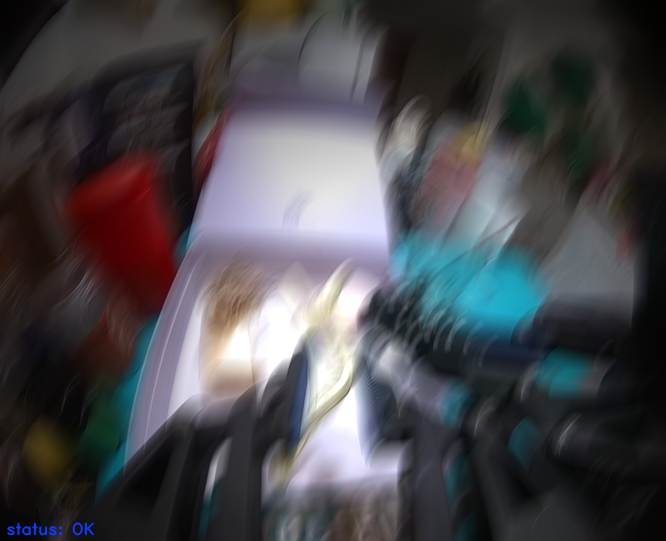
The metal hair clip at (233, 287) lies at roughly 7.7 inches from the camera.
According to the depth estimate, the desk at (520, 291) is 14.0 inches from the camera.
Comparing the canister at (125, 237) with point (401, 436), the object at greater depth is the canister at (125, 237).
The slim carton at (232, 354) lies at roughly 7.2 inches from the camera.
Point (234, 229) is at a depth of 9.8 inches.
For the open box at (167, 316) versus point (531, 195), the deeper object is point (531, 195).
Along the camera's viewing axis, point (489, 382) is 3.0 inches out.
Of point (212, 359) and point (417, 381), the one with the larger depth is point (417, 381).
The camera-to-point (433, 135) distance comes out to 28.4 inches.
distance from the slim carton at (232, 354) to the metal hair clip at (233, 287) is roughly 2.1 inches
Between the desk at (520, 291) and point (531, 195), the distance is 76.9 inches.
